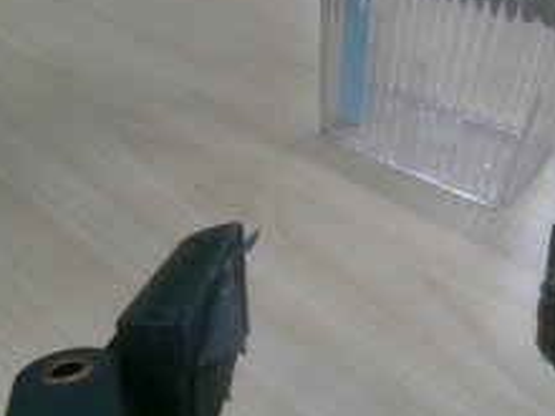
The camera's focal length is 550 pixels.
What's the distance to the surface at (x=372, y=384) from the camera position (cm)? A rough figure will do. 15 centimetres
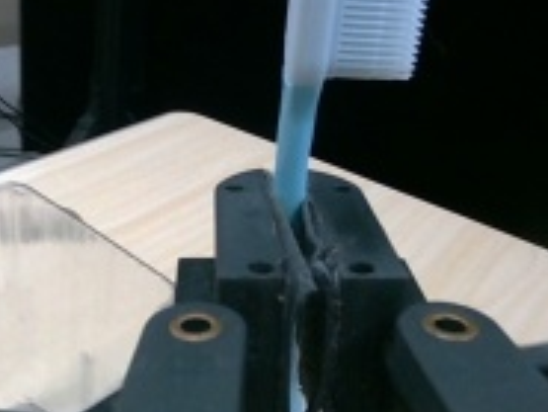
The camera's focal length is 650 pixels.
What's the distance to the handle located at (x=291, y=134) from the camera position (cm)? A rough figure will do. 9 centimetres
